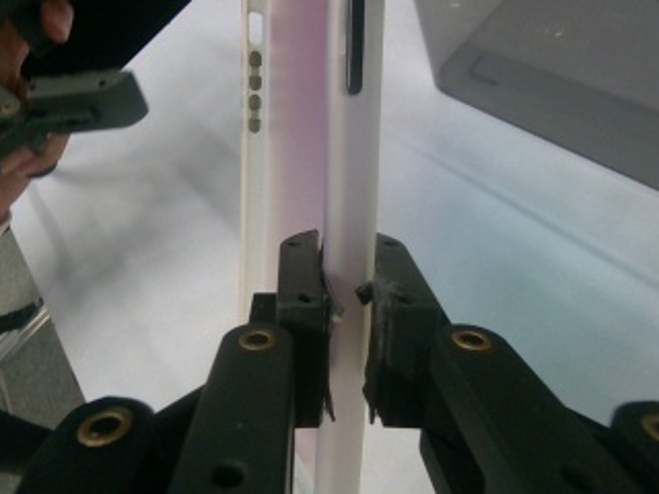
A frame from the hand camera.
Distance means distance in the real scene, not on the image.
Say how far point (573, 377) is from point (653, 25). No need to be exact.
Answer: ~20 cm
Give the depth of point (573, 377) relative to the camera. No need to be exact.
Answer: Looks like 20 cm.
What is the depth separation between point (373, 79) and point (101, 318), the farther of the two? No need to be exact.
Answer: 23 cm more distance.
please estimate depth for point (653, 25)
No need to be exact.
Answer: Point (653, 25) sits about 26 cm away.
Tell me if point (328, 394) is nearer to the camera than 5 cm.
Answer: No
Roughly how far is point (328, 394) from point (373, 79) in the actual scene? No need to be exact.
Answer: Approximately 6 cm.
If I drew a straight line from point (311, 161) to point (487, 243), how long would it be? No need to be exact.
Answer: Around 12 cm.
